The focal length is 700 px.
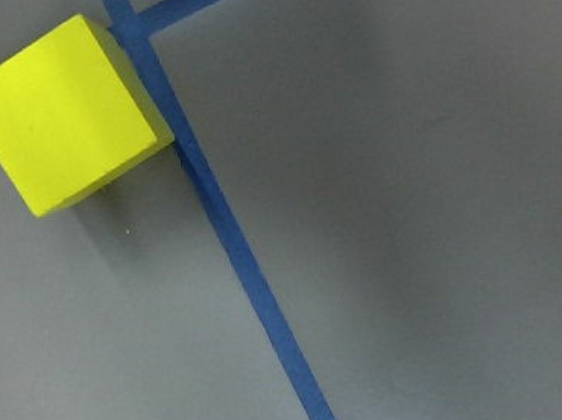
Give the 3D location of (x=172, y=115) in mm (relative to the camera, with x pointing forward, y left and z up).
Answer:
(288, 45, 39)

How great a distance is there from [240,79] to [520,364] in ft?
0.553

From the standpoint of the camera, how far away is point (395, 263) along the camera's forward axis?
0.298 meters

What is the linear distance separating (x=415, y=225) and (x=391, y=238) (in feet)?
0.037

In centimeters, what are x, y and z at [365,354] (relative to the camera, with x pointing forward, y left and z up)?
(30.1, -3.6, -6.2)

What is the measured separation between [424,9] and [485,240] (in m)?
0.097

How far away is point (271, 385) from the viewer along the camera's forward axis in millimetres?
301

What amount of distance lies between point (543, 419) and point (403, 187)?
0.387 ft

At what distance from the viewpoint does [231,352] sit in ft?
0.981

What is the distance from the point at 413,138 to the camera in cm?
29.3

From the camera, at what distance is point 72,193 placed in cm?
23.9

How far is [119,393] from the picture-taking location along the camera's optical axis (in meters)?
0.299

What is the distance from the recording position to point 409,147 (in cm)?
29.3

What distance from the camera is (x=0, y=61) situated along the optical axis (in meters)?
0.284

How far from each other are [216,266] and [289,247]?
0.104 feet

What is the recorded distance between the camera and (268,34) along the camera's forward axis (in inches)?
11.27

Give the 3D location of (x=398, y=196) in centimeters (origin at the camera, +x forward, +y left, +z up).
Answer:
(29.5, -4.8, 0.6)

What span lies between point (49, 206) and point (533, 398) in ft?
0.707
